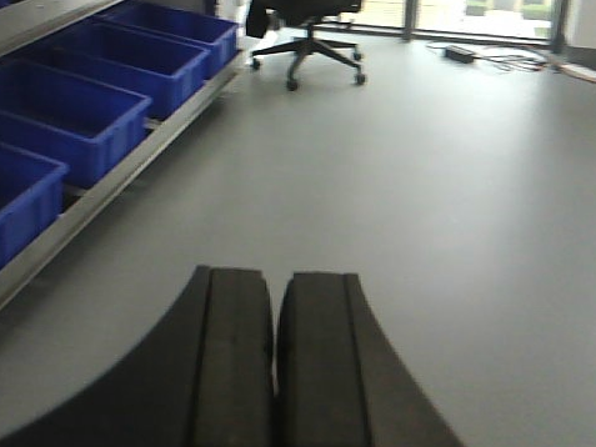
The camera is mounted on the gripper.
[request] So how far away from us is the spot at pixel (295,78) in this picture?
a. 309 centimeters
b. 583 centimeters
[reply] a
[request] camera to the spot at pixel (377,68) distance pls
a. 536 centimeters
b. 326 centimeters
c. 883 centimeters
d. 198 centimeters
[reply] b
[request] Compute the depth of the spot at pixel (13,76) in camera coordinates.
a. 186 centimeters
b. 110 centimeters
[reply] a
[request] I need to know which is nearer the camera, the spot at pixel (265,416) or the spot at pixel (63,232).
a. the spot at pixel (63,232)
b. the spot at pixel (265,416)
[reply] b
